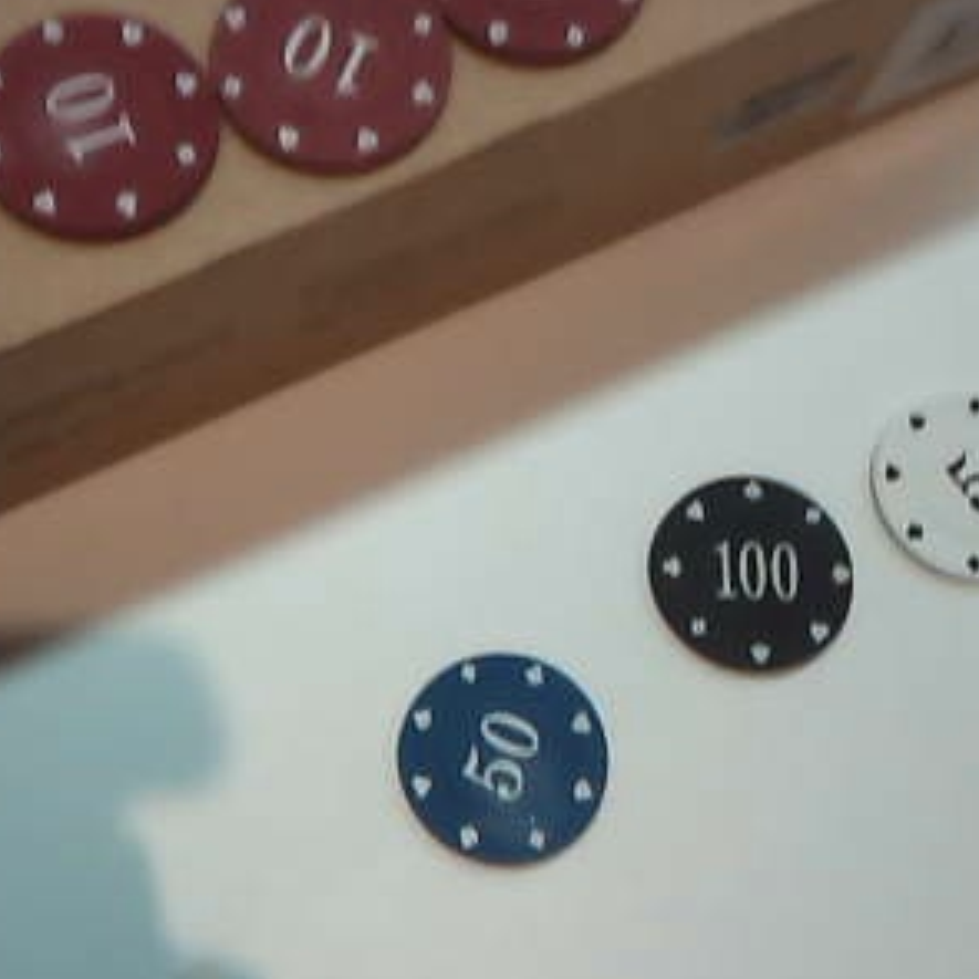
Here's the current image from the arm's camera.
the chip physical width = 1.5 inches
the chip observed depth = 10.9 inches
